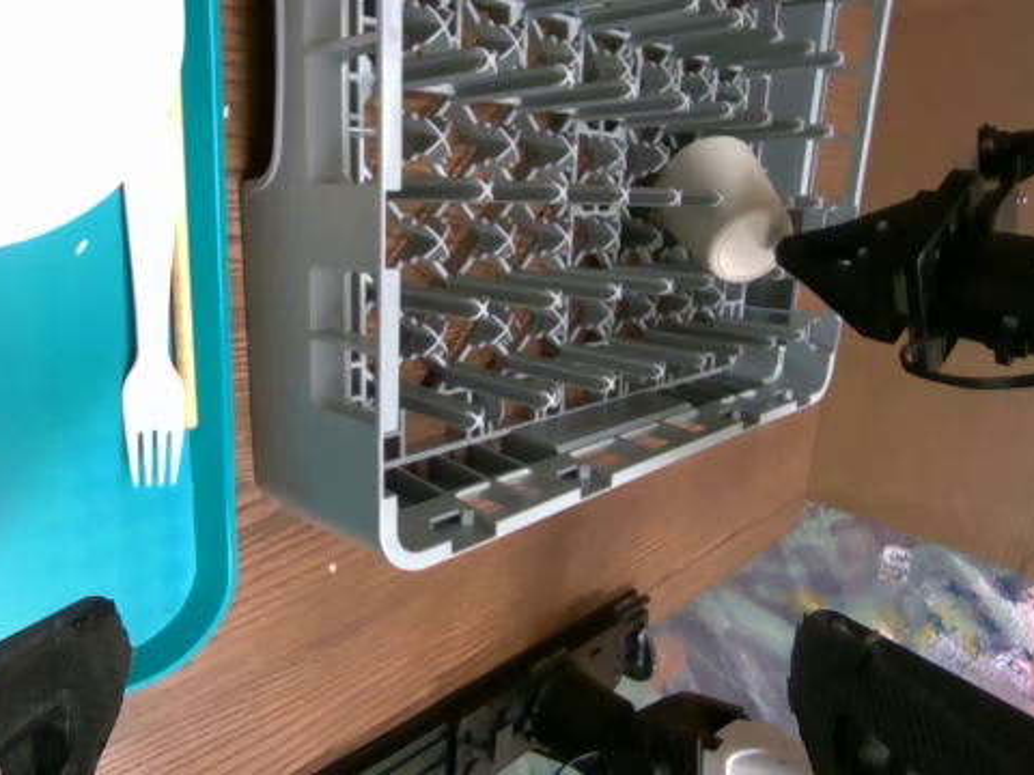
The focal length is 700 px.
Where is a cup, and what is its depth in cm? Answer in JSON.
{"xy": [729, 235], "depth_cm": 45.5}
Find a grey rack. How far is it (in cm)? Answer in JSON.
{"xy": [505, 351], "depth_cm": 44.6}
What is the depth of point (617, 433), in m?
0.47
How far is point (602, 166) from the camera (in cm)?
47.1
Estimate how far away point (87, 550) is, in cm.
30.6
